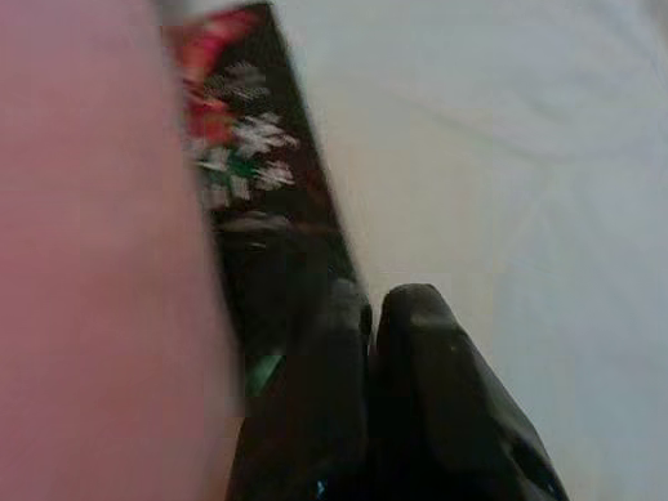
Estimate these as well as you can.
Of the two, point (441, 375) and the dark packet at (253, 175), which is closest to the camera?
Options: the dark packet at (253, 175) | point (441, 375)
point (441, 375)

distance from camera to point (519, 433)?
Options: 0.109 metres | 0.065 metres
0.065 metres

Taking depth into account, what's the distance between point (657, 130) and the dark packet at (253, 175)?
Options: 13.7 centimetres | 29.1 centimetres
13.7 centimetres

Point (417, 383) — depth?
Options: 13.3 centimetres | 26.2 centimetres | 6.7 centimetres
6.7 centimetres

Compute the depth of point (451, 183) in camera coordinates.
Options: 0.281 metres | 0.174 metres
0.174 metres

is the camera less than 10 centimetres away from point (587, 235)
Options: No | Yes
No

